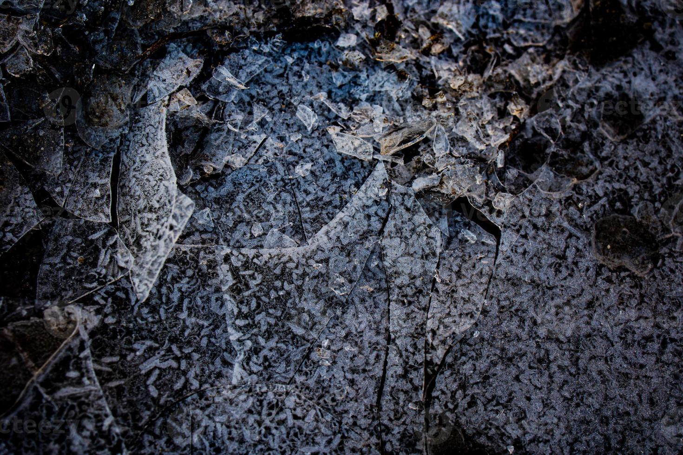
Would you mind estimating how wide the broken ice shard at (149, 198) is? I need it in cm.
5.8
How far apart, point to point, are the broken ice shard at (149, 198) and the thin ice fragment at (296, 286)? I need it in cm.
13.6
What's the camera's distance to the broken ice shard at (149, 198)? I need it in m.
0.422
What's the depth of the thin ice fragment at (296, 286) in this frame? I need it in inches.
16.9
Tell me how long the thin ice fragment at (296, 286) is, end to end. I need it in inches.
8.2
